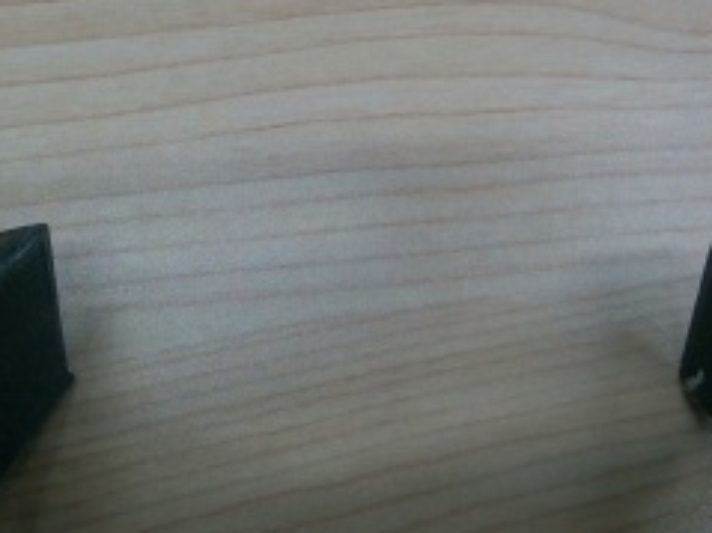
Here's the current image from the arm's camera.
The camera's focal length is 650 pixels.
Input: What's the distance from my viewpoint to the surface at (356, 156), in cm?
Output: It's roughly 11.2 cm from the lens.
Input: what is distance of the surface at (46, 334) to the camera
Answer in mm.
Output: Looks like 77 mm.
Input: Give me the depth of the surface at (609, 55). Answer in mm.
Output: It's about 124 mm away.
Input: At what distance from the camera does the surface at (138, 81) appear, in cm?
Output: About 11.4 cm from the camera.
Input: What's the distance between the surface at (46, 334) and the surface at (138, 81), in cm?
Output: Best guess: 5.6 cm.
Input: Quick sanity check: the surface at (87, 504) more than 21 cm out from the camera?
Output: No
